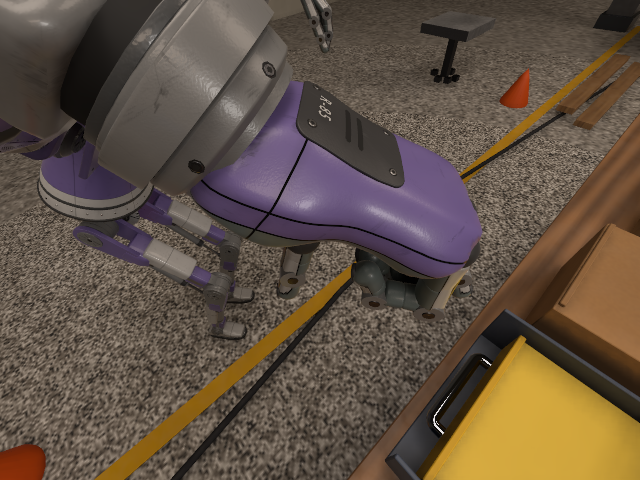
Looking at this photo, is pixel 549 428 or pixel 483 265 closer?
pixel 549 428

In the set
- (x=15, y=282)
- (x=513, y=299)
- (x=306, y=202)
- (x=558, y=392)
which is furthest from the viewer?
(x=15, y=282)

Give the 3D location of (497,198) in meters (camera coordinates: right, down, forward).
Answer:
(1.190, -0.278, 1.909)

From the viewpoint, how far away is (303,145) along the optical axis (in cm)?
8.0

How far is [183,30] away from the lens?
0.185 ft

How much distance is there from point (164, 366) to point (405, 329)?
1.157 metres

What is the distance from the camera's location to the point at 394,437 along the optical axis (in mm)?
410

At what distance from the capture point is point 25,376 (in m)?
1.349

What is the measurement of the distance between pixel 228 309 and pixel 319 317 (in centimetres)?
49.0

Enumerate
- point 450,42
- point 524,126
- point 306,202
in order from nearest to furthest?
point 306,202 → point 524,126 → point 450,42

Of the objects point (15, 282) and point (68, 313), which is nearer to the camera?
point (68, 313)

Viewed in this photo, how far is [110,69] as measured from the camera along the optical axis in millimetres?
60

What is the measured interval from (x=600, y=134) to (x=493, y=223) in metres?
1.496

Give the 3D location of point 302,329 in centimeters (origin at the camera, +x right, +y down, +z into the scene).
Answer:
(-8.7, 44.4, 141.3)

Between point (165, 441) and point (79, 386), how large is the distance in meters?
0.529

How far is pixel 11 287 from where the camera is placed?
1.685 metres

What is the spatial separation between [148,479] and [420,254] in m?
1.494

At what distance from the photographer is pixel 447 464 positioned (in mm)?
333

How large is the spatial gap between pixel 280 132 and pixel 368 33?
5272mm

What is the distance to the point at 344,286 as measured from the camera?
4.967 feet

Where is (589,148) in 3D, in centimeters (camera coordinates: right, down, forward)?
(207.3, -70.4, 219.2)

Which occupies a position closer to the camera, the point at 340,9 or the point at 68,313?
the point at 68,313

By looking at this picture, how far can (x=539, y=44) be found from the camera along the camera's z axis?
3.598 metres
